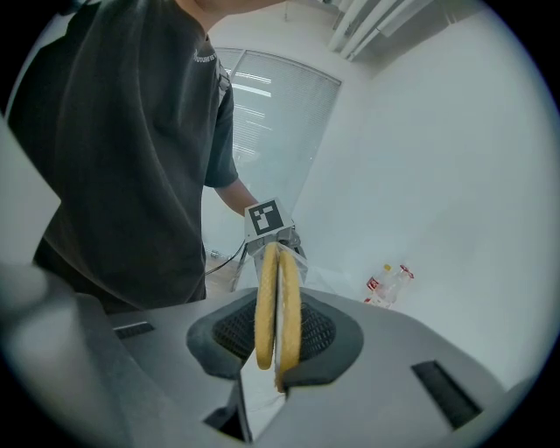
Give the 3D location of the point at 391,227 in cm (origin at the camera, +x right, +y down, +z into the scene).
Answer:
(53.1, 2.1, 50.7)

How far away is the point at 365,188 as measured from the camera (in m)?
0.749

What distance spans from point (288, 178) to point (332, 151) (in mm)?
539

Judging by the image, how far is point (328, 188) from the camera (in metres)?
1.195

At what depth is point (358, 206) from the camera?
0.774 metres

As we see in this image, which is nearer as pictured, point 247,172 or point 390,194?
point 390,194

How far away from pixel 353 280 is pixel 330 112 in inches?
58.76

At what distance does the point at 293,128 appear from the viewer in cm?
112.7

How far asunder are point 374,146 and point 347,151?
0.315m

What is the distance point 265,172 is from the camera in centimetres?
129.8

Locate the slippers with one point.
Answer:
(277, 298)

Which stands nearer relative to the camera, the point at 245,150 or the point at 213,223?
the point at 245,150

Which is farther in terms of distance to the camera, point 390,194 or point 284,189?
point 284,189

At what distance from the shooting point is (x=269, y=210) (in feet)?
0.801

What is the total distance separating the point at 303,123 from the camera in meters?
1.107

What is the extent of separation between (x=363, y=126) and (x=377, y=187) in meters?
0.661

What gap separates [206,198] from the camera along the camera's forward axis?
1.325m

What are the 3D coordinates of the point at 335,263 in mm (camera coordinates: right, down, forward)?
(386, 271, 826)
